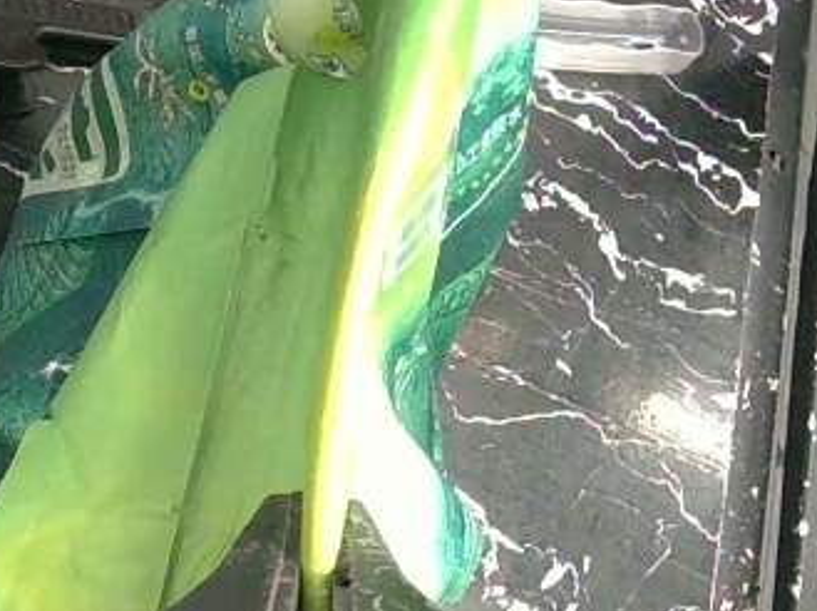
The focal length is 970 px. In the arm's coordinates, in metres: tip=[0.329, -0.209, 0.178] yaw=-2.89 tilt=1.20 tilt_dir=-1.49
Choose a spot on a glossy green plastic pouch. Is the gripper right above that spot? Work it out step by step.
Glossy green plastic pouch: at (249, 291)
Going straight down, the gripper lands at: (108, 607)
Error right in the image ~ -0.006 m (measured parallel to the ground, though from here the point appears right of the landing spot)
Error up in the image ~ 0.044 m
Image right, in the arm's axes = (cos(yaw), sin(yaw)) = (cos(-2.89), sin(-2.89)) = (-0.969, -0.249)
Image up, in the arm's axes = (-sin(yaw), cos(yaw)) = (0.249, -0.969)
Move = error right * image right + error up * image up = -0.006 * (-0.969, -0.249) + 0.044 * (0.249, -0.969) = (0.017, -0.041) m
New position = tip + move = (0.329, -0.209) + (0.017, -0.041) = (0.346, -0.250) m
Distance to move = sqrt(0.017**2 + (-0.041)**2) = 0.044 m
Lined up (within 0.02 m)? 0.044 >= 0.02, so no
